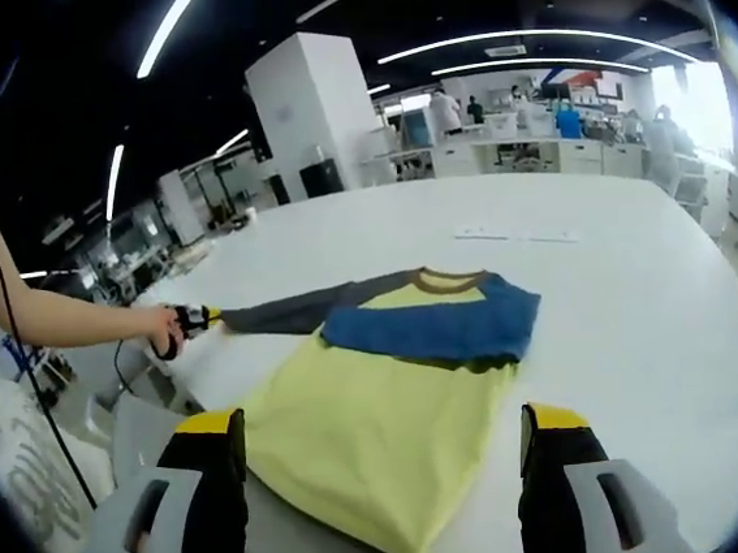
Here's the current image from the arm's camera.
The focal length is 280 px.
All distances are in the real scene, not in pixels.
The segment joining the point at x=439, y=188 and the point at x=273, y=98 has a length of 2951 millimeters.
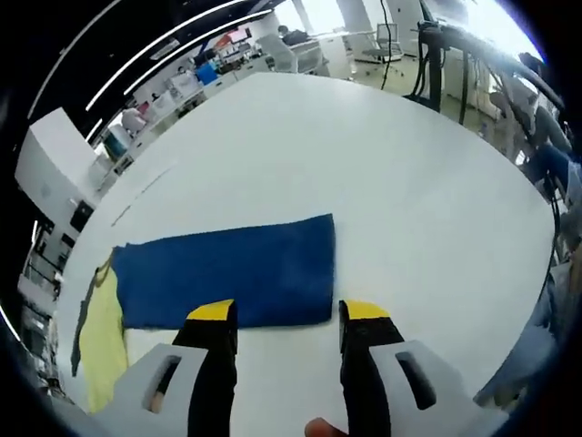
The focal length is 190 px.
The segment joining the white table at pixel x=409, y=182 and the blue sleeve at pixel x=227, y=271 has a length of 180 millimeters.
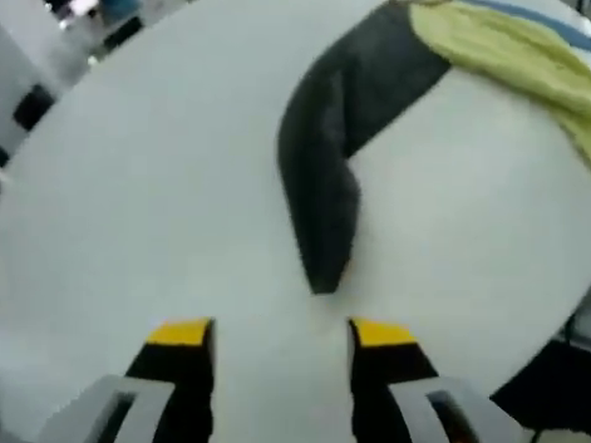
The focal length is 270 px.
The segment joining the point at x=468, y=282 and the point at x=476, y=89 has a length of 195 millimeters.
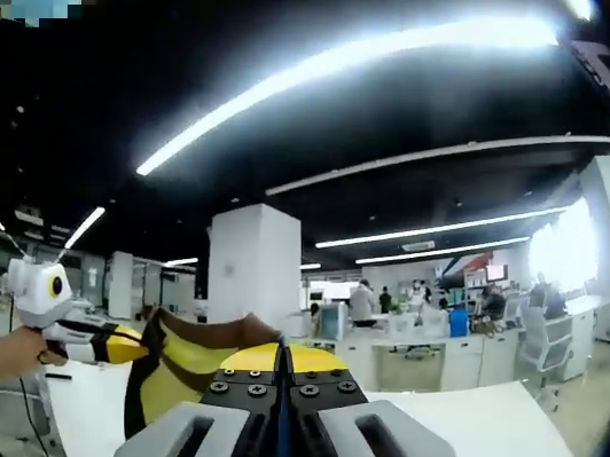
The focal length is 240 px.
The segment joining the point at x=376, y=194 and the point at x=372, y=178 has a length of 467 millimeters.
